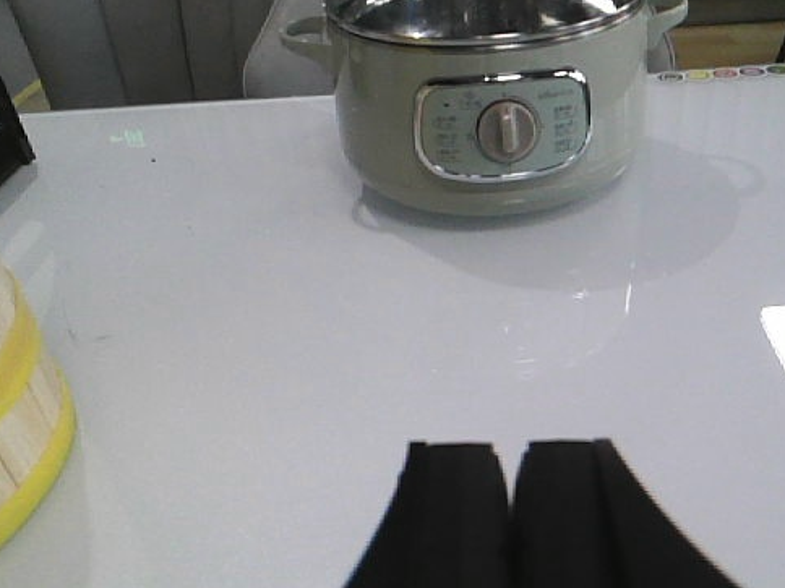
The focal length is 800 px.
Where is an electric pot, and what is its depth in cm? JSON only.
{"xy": [493, 85], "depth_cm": 51.7}
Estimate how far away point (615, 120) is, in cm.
57.8
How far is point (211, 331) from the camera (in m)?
0.51
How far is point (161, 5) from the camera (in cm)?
138.1
